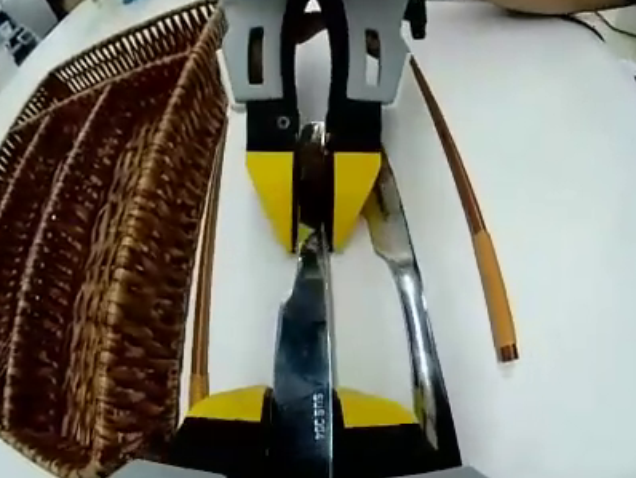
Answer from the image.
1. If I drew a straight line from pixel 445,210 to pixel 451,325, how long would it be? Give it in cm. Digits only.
5.7
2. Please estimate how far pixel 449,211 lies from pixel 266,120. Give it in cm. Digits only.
9.7
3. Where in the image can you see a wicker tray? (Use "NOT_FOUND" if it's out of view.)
87,274
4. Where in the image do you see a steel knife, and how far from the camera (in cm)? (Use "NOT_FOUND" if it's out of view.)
304,322, 11.5 cm
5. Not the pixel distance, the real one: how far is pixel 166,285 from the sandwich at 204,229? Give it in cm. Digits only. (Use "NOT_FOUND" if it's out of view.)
NOT_FOUND
